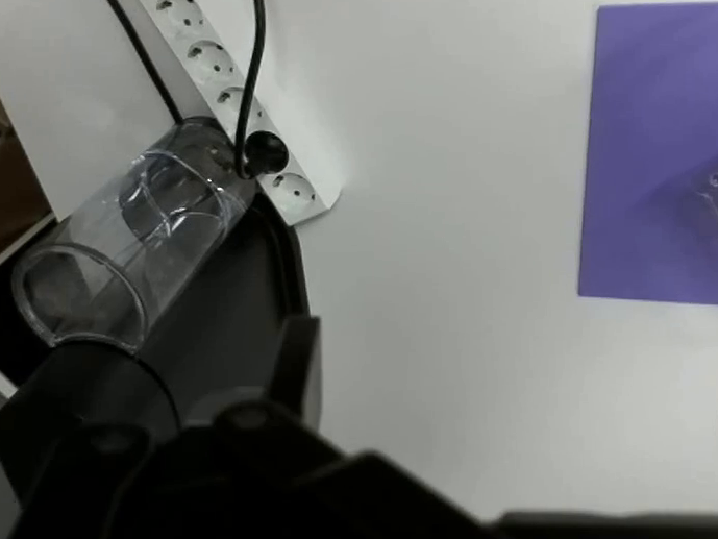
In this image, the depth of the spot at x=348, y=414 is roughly 0.848 metres.
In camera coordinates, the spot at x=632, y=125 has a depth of 0.595 metres.
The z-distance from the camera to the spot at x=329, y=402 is 0.845 metres.
